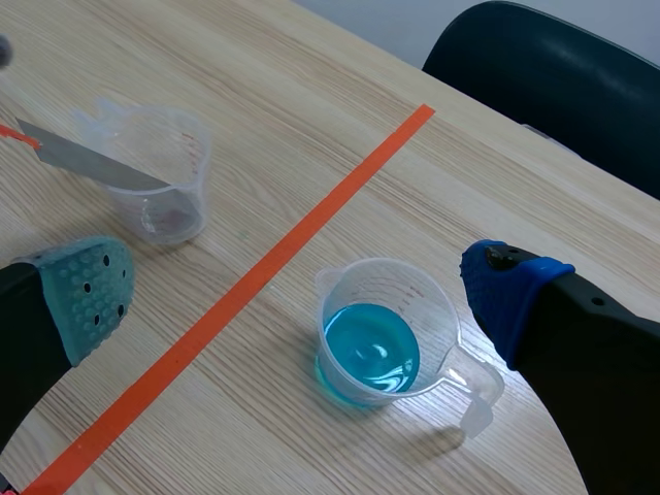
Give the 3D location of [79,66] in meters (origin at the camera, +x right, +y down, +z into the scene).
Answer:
(-0.298, -0.208, 0.463)

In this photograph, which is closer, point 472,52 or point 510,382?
point 510,382

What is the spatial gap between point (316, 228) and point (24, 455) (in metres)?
0.275

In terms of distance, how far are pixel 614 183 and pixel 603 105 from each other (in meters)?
0.123

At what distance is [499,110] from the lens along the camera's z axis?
59.9cm

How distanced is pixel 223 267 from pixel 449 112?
0.354m

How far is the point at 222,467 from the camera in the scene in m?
0.276

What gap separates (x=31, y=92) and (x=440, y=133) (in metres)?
0.465

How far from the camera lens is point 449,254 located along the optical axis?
15.89 inches

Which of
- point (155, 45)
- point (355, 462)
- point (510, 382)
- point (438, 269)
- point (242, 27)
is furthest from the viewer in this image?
point (242, 27)

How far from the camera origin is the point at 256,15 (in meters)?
0.571

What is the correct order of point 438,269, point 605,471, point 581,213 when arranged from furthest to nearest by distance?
point 581,213
point 438,269
point 605,471

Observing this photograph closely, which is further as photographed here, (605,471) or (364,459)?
(364,459)

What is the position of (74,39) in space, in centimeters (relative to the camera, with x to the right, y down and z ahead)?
(-31.9, -25.1, 48.5)

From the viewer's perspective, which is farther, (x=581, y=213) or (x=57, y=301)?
(x=581, y=213)

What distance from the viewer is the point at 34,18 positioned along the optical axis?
49.4cm

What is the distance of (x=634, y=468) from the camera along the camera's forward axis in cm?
6.7

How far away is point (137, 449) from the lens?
27.3cm

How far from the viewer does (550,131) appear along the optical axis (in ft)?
1.958

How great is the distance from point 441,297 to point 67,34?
541mm

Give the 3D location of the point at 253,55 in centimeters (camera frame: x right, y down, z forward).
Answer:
(-10.8, -24.8, 52.3)

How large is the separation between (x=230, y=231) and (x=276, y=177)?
0.081 metres

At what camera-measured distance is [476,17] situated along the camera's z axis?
559mm
